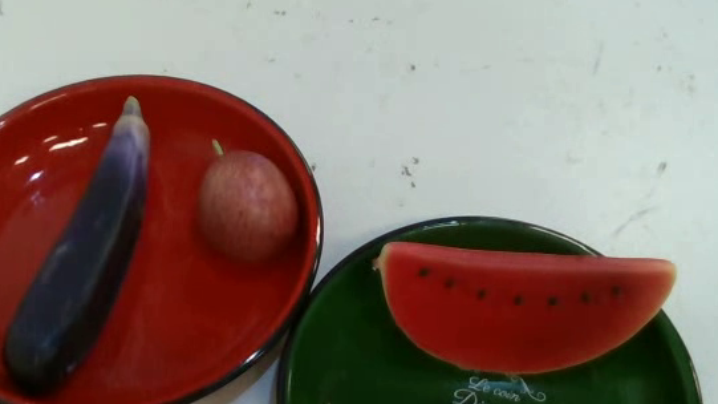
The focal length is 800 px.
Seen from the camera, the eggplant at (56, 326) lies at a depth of 44.3 centimeters.
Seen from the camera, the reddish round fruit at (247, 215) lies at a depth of 45.8 centimeters.
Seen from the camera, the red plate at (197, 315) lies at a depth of 48.5 centimeters.
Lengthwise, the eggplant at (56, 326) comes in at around 16.9 centimeters.
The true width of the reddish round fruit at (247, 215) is 5.8 centimeters.
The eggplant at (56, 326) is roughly 4.1 centimeters across.
